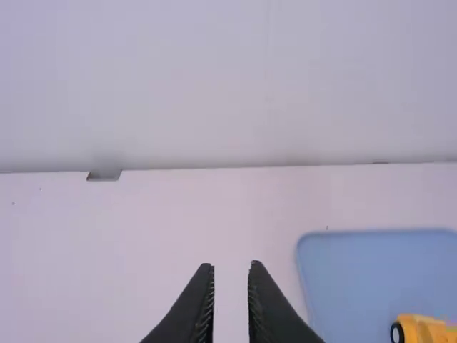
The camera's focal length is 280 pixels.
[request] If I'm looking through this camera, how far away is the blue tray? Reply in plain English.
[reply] Estimated at 37.7 cm.
